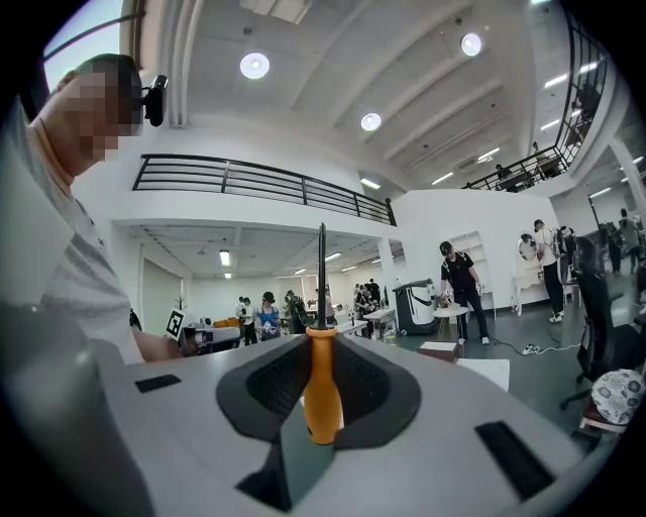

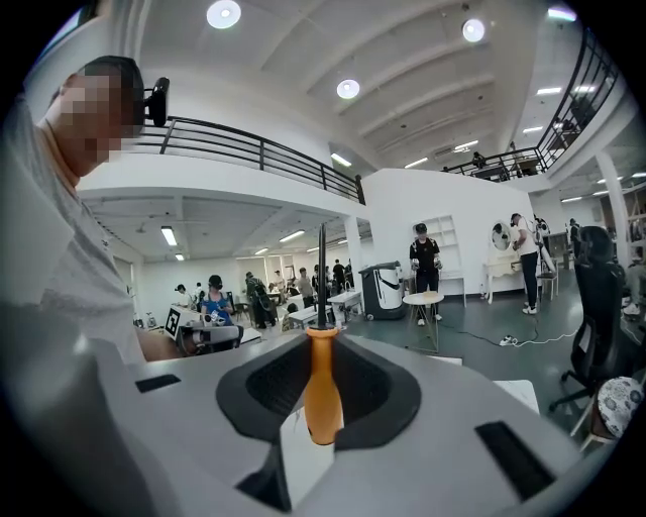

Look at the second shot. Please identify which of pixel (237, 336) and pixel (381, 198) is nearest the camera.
Pixel (237, 336).
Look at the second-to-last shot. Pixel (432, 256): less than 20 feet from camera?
Yep.
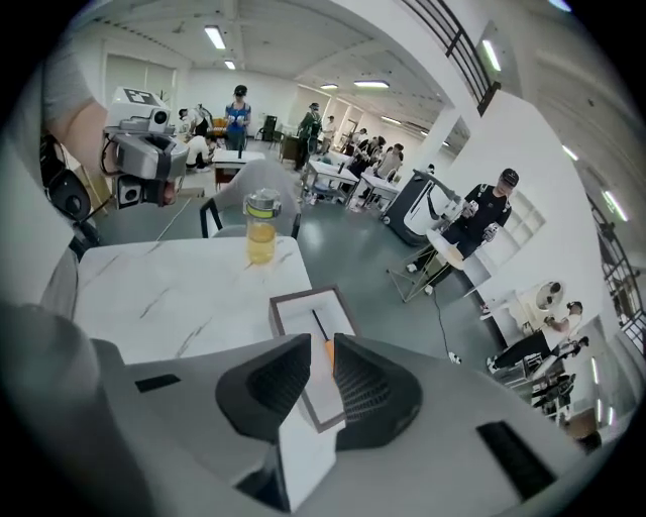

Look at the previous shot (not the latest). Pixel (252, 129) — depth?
7.2 feet.
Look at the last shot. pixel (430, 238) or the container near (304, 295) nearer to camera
The container near (304, 295).
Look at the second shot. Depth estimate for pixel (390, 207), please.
11.7 feet.
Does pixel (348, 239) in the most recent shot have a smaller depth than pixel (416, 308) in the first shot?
Yep.
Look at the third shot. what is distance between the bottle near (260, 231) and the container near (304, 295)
0.5 feet.
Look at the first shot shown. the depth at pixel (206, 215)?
5.7 feet.
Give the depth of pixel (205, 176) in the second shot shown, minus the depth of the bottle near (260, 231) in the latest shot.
3.7 feet.
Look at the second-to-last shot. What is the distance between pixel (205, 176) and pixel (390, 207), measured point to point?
12.4 feet.
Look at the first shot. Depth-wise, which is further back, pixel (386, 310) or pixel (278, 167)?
Pixel (386, 310).
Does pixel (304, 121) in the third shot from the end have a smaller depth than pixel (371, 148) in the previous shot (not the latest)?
Yep.
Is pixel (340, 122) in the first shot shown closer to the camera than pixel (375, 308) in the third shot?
Nope.
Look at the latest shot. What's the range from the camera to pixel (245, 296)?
1.0 feet.
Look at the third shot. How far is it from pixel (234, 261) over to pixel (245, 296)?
0.3 feet.
